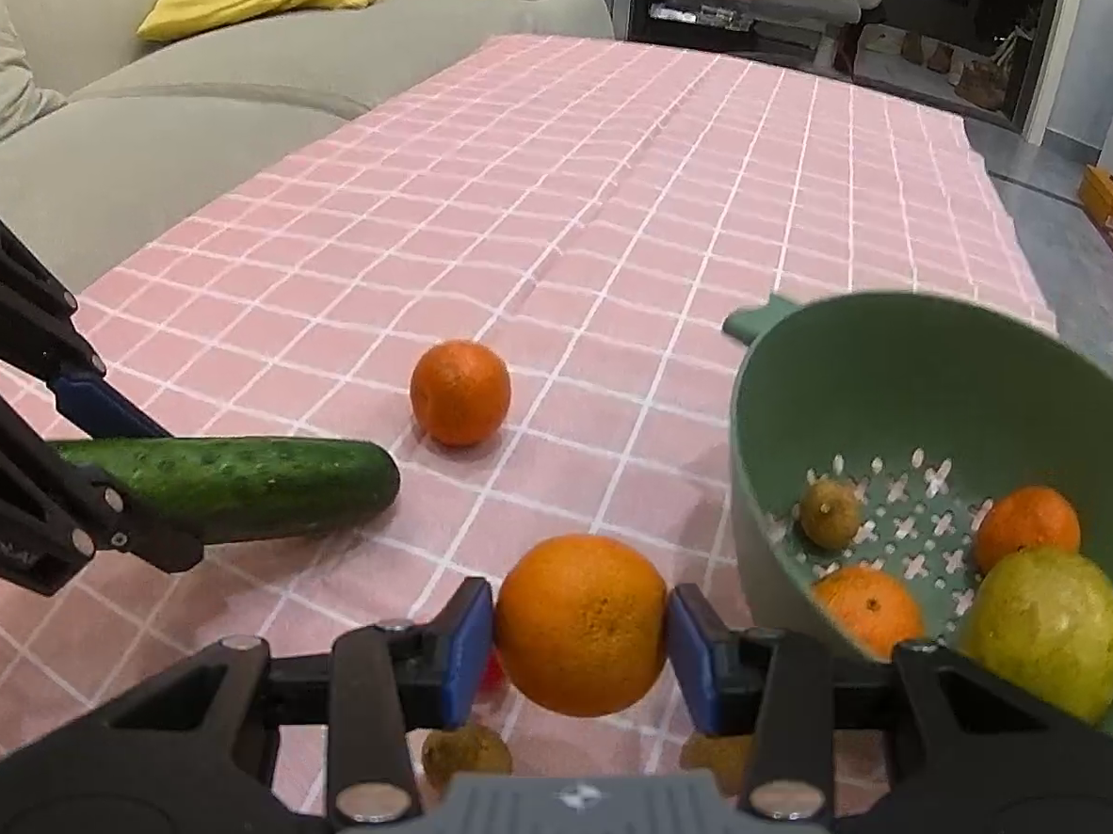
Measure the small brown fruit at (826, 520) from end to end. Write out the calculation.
Physical span ≈ 2.8 cm
Opposite edges: (816, 547), (844, 479)
Apparent span = √((844 - 816)² + (547 - 479)²) = 74 px
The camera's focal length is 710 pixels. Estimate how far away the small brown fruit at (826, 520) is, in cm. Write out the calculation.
Depth = focal length · physical span / apparent span = 710 · 2.8 / 74 = 26.9 cm
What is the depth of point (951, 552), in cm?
26.6
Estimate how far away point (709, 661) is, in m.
0.100
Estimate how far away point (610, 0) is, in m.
2.351
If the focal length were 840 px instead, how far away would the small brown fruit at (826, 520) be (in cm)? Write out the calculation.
Depth = focal length · physical span / apparent span = 840 · 2.8 / 74 = 31.8 cm
